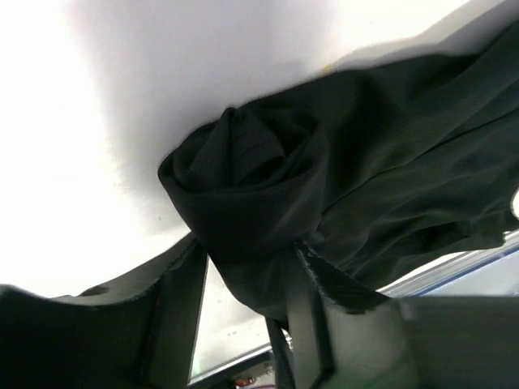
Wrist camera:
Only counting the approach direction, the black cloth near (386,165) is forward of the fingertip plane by 3.0 centimetres.
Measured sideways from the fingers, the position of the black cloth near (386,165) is 6.8 centimetres right.
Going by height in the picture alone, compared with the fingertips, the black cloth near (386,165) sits higher.
